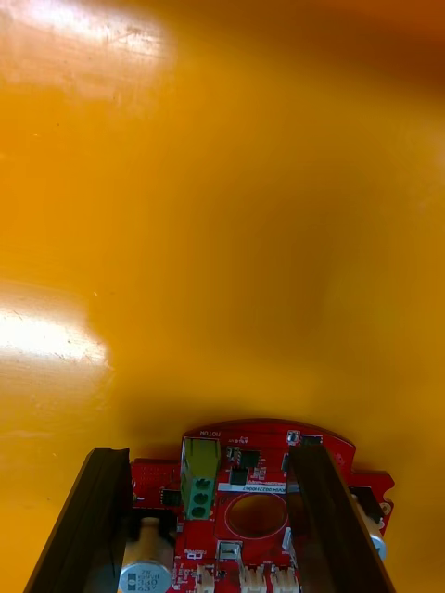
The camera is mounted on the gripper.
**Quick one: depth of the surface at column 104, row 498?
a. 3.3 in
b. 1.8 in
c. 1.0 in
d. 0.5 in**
a. 3.3 in

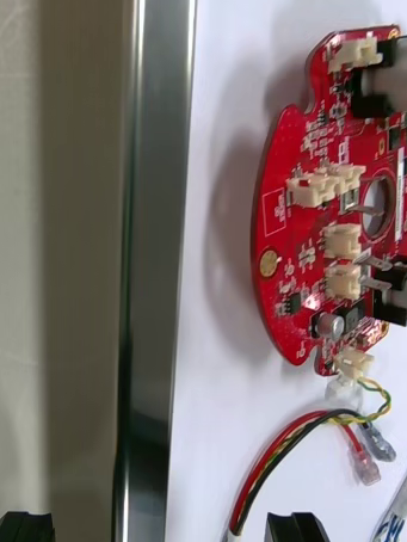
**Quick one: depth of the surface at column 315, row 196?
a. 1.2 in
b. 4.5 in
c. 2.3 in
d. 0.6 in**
b. 4.5 in

